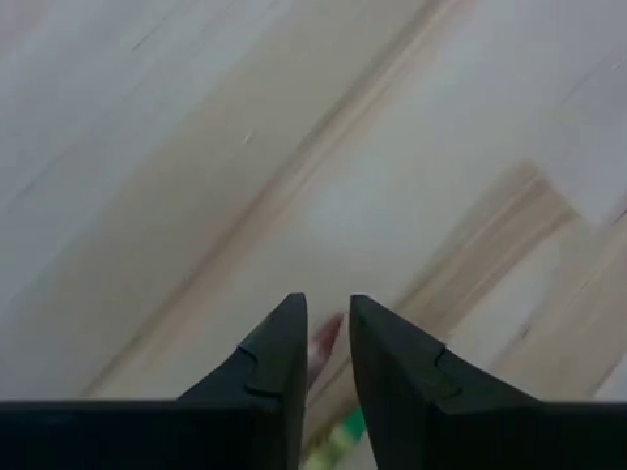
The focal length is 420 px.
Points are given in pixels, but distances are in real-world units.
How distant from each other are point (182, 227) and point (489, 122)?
0.105 metres

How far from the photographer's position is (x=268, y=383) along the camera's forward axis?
0.203 ft

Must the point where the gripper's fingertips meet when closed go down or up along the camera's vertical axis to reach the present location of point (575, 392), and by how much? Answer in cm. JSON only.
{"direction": "down", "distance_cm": 3.8}

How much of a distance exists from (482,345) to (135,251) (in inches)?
4.64

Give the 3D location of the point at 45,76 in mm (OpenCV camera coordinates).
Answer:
(-72, -43, 110)

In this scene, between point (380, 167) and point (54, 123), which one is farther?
point (380, 167)

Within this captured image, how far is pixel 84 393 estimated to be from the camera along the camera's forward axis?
0.381 feet

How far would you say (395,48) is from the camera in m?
0.133

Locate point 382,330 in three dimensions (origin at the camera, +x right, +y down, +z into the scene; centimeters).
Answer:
(1.3, 1.9, 8.4)

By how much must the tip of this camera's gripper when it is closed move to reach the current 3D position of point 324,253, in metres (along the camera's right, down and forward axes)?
(-0.001, -0.014, 0.022)

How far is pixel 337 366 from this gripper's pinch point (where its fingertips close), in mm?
34

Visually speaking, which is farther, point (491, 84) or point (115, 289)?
point (491, 84)

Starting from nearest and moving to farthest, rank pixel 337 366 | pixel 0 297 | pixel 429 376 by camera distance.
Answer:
pixel 429 376 → pixel 0 297 → pixel 337 366

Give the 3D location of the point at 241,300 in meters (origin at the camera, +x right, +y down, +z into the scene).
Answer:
(-0.022, 0.020, 0.127)

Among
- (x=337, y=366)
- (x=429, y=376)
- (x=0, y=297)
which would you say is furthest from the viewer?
(x=337, y=366)

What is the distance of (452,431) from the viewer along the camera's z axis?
0.178 feet

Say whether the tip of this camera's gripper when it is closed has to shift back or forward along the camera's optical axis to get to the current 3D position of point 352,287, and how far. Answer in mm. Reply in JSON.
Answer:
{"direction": "forward", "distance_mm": 25}

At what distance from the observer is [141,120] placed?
0.382 feet

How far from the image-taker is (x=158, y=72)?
117mm

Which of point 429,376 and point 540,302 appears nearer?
point 429,376

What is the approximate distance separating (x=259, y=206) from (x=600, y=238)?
0.407 ft

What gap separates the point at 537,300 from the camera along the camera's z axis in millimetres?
152

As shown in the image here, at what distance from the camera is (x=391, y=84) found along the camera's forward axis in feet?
0.439

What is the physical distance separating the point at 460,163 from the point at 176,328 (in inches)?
4.08

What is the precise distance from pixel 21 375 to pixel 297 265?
84mm

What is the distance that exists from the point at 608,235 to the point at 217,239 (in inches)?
5.49

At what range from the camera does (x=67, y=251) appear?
114 millimetres
